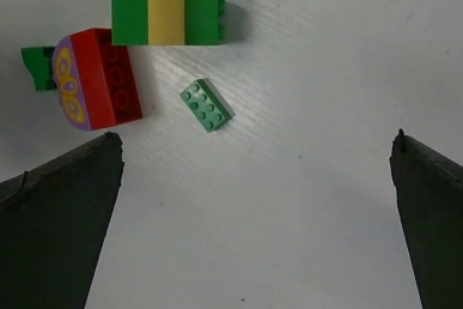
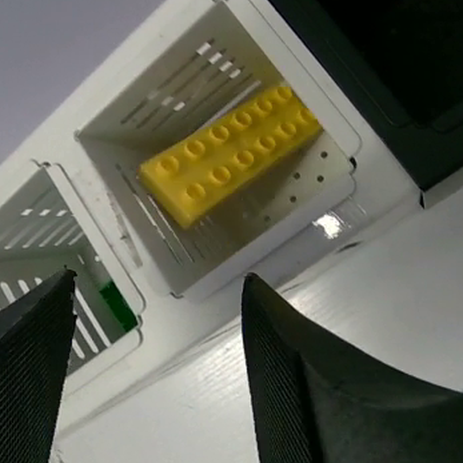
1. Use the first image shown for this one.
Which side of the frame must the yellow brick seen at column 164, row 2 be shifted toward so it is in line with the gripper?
right
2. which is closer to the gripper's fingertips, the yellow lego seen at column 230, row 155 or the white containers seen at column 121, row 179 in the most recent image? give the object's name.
white containers
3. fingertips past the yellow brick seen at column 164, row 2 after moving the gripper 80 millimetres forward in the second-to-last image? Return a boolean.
False
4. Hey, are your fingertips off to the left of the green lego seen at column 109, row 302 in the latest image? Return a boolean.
False
